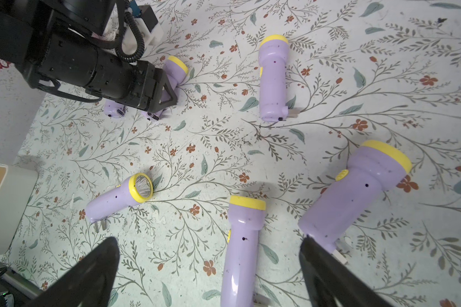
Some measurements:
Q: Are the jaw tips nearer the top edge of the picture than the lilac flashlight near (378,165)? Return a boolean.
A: False
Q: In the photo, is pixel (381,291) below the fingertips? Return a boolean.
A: True
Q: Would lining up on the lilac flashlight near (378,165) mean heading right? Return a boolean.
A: True
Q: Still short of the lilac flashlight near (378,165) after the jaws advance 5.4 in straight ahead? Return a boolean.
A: False
